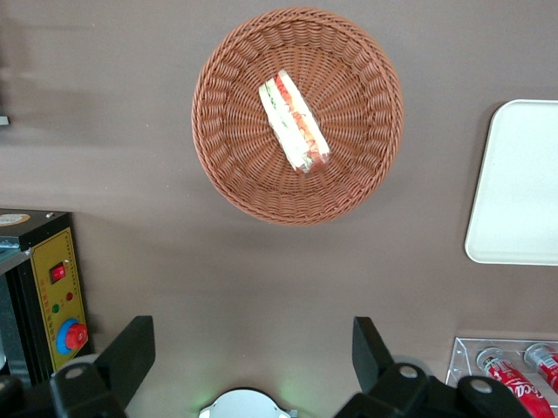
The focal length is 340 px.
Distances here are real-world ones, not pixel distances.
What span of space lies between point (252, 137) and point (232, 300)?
0.984 feet

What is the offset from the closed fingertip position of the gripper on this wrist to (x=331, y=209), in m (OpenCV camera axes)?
(0.088, -0.059, 0.349)

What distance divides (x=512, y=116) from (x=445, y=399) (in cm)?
54.5

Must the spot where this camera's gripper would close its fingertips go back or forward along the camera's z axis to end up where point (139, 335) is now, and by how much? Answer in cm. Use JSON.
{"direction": "back", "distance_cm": 3.0}

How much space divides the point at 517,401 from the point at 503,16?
0.556 metres

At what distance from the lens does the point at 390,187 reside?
548 mm

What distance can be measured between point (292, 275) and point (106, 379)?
50.0 cm

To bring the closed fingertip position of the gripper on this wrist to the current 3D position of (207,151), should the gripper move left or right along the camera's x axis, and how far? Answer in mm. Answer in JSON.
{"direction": "left", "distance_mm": 95}

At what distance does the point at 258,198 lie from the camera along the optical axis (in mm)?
529

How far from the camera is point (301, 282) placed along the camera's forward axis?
606mm

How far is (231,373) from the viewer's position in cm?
67.3

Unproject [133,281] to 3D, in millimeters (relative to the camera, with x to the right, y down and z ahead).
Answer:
(-269, 125, 615)

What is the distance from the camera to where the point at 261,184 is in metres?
0.539

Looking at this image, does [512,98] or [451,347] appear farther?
[451,347]

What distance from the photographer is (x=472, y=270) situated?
0.589m

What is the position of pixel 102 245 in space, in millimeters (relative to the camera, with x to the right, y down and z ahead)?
(-316, 56, 594)

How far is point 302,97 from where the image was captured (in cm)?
48.9

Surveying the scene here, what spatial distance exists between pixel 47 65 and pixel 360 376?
606 millimetres

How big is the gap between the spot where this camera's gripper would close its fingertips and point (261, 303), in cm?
47.3

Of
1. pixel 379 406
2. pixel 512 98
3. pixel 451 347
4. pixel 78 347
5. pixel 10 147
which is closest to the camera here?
pixel 379 406

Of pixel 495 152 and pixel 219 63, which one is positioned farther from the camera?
pixel 495 152

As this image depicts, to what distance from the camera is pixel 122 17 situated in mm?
483

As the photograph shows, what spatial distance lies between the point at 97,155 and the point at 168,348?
15.15 inches

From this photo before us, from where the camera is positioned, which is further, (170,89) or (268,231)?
(268,231)

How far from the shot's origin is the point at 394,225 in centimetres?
56.8

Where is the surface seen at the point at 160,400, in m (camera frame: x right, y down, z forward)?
(-0.251, 0.389, 0.700)

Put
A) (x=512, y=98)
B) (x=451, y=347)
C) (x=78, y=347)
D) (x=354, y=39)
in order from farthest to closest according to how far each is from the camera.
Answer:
(x=451, y=347), (x=78, y=347), (x=512, y=98), (x=354, y=39)
